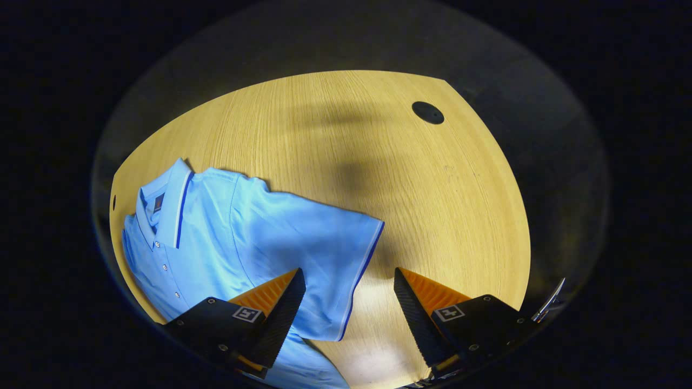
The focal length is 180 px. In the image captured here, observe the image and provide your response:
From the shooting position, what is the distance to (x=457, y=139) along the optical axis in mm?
202

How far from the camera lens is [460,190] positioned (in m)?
0.179

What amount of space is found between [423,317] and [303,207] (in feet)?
0.455

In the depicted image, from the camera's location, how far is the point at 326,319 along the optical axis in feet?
0.420

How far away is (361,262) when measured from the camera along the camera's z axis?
0.147 meters

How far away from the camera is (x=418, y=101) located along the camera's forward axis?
0.714 feet

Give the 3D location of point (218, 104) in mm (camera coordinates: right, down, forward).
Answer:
(-223, -185, 191)

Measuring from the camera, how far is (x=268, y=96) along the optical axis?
0.198 metres

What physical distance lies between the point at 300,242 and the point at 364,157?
4.54 inches

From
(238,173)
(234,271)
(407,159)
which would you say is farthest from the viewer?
(407,159)

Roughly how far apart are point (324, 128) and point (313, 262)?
0.162m

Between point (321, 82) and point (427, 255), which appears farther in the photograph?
point (321, 82)

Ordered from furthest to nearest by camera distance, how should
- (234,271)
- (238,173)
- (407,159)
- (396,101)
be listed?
(396,101), (407,159), (238,173), (234,271)

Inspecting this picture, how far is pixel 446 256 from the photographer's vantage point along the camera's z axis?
0.155 meters

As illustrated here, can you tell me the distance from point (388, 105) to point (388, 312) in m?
0.287

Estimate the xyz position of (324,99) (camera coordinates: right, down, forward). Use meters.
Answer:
(-0.032, -0.154, 0.200)

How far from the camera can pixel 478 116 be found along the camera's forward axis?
0.230 m

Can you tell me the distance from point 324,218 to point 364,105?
17.5 cm

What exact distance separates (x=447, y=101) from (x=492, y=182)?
182 millimetres

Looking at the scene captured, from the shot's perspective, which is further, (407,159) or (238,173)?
(407,159)

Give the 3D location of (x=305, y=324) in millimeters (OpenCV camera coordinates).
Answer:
(-41, 140, 123)

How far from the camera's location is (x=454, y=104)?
0.754ft

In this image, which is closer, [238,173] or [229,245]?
[229,245]
